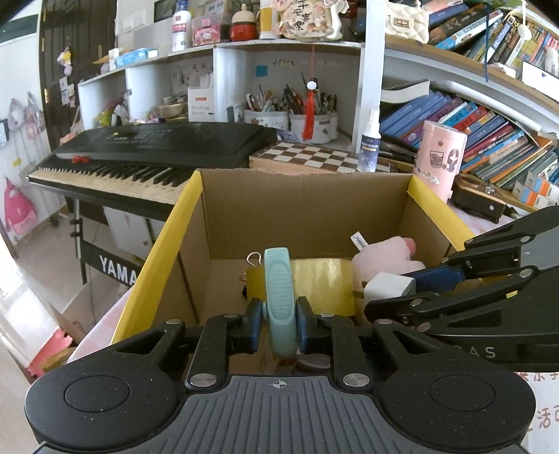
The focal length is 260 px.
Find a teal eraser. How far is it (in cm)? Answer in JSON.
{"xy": [277, 300], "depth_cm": 13.2}
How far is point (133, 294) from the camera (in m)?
0.114
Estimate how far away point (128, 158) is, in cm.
57.3
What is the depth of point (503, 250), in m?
0.117
